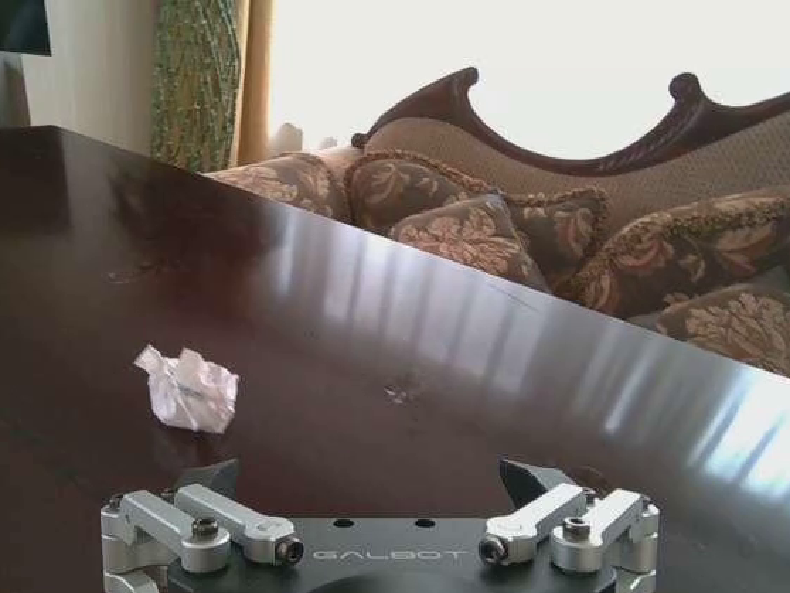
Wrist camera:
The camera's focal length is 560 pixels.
Determine the physical width of the paper. Round it. -> 4 cm
How far away does the paper sit from the point where this was shot? Round it. -> 27 cm
how far between the table and the paper
Round it. -> 18 cm
How far does the camera sit from the table? Round it. -> 37 cm
